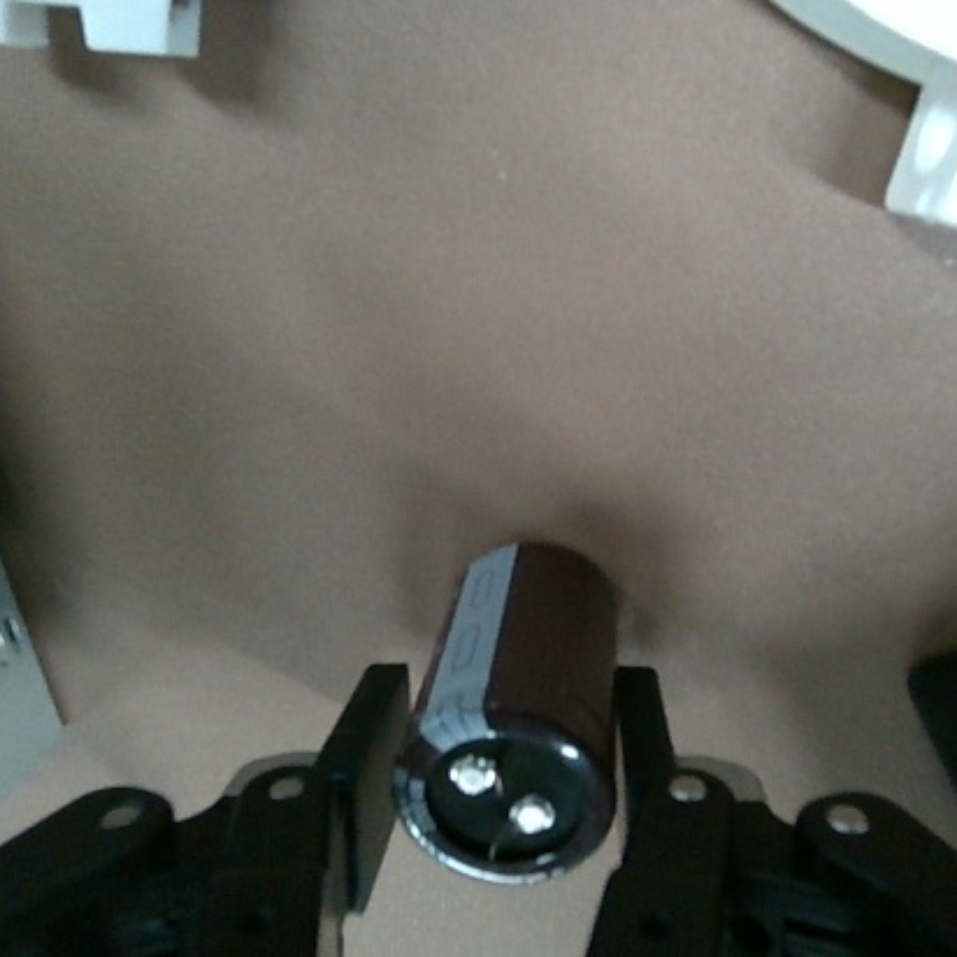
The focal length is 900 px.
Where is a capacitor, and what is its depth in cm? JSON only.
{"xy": [509, 702], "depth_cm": 11.7}
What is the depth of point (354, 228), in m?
0.139
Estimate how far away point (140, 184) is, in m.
0.138
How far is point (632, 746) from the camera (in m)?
0.132
